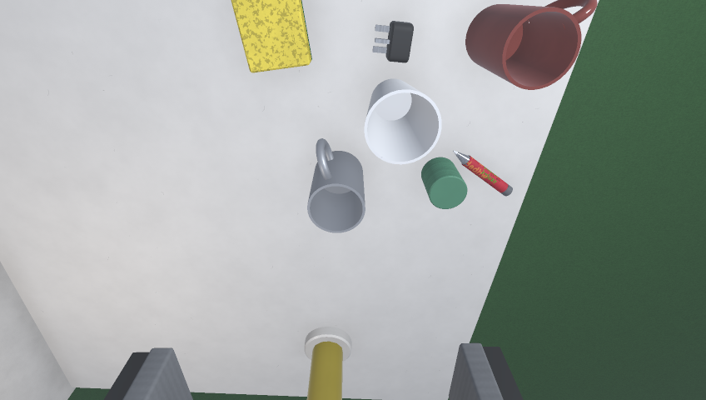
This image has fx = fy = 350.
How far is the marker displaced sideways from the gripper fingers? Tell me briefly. It comes to 19.4 centimeters to the right.
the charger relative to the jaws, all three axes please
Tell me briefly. Head 6.1 centimeters to the right, 6.6 centimeters up and 33.8 centimeters forward.
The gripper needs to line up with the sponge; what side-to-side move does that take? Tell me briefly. 7.0 centimeters to the left, roughly.
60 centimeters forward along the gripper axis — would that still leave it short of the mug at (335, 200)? No.
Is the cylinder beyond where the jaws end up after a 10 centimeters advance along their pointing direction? Yes.
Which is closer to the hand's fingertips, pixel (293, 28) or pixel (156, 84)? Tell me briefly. Pixel (293, 28) is nearest.
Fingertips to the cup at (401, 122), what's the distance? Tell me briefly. About 36.5 centimeters.
